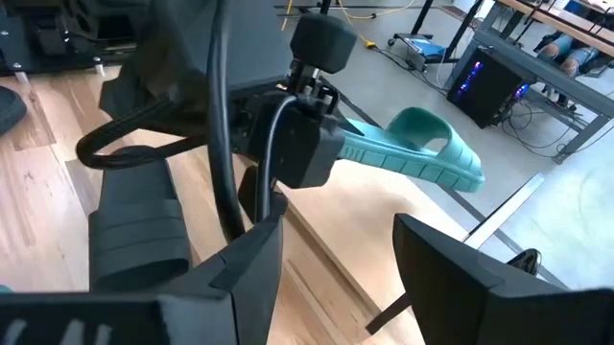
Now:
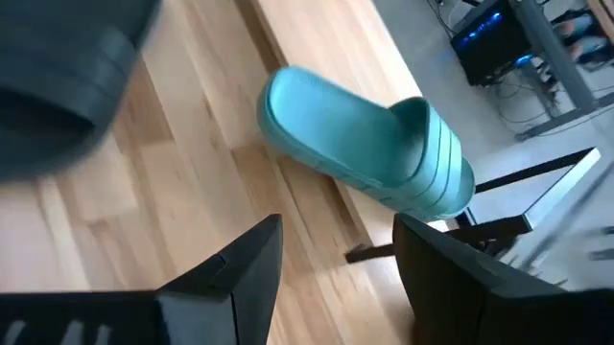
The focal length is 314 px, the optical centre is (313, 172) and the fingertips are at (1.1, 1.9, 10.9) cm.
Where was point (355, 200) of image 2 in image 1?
[358, 279]
